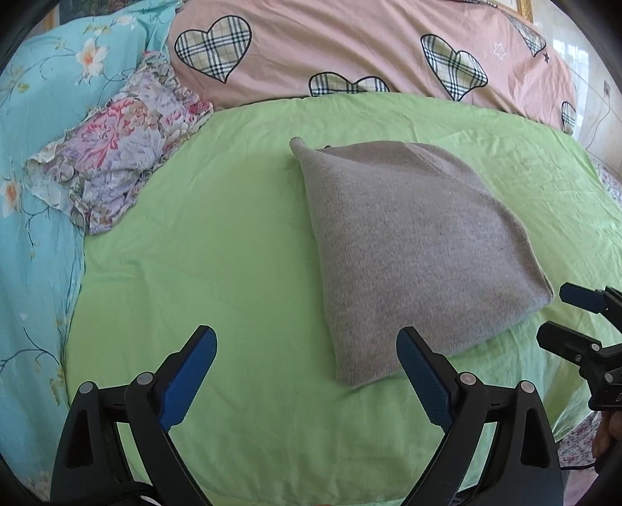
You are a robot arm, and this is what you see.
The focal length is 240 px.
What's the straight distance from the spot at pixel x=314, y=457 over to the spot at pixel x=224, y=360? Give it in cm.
Best guess: 10.6 cm.
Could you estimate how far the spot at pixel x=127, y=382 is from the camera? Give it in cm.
Maybe 16.4 cm.
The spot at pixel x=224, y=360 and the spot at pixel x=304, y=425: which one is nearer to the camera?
The spot at pixel x=304, y=425.
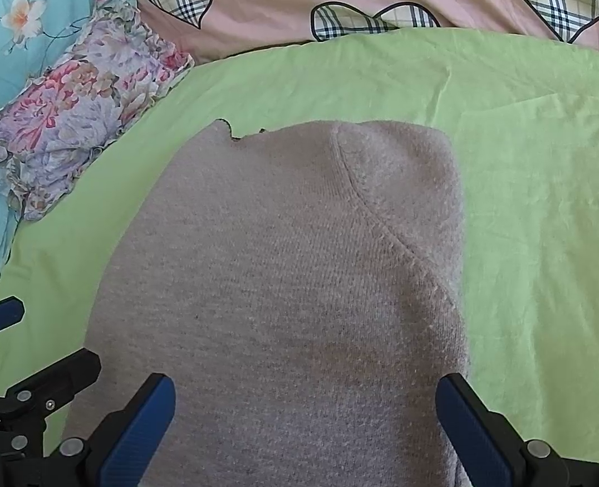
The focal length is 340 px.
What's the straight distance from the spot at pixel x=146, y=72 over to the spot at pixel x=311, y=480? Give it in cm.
Best guess: 69.0 cm.
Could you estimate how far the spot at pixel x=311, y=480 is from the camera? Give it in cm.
Maybe 11.4 cm.
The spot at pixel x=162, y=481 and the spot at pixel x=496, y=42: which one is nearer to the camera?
The spot at pixel x=162, y=481.
